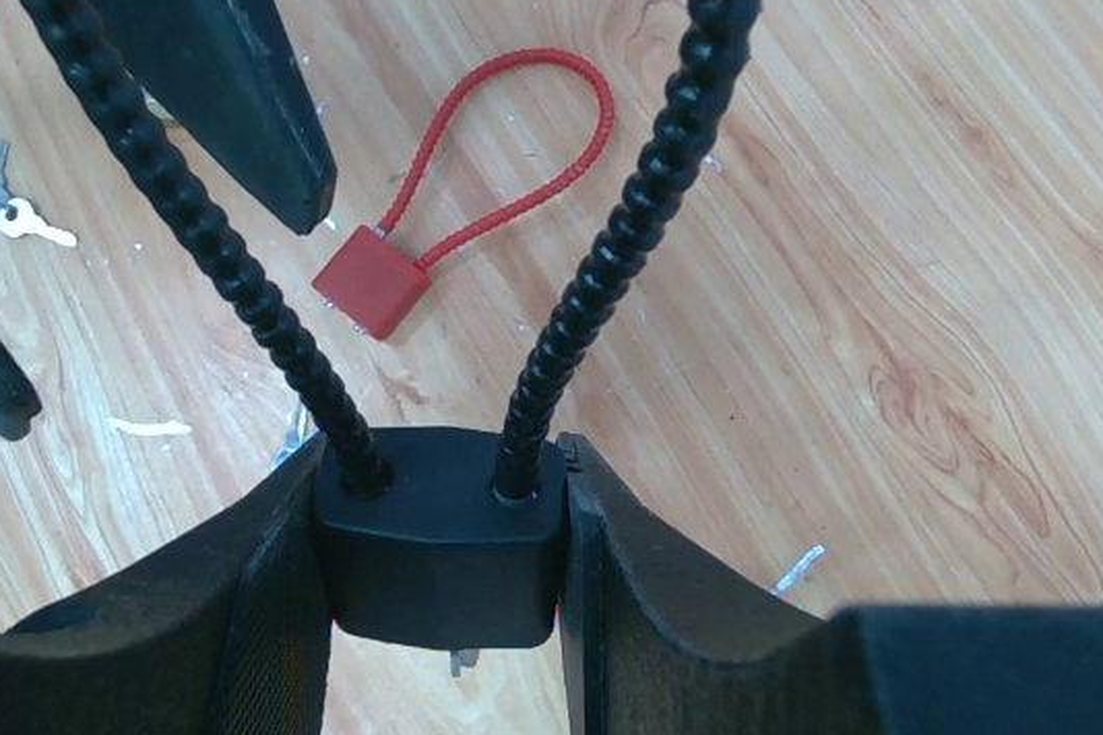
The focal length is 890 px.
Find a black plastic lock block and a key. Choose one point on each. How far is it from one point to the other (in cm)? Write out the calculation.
Black plastic lock block: at (440, 558), depth ≈ 11.5 cm
Key: at (19, 224), depth ≈ 36.3 cm
Gap in the image plane ≈ 20.2 cm
Depth gap = 36.3 − 11.5 = 24.8 cm
Distance = √(gap in the image plane² + depth gap²) = √(20.2² + 24.8²) = 32.0 cm
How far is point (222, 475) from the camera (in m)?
0.341
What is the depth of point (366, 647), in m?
0.326
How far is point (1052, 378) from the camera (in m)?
0.322
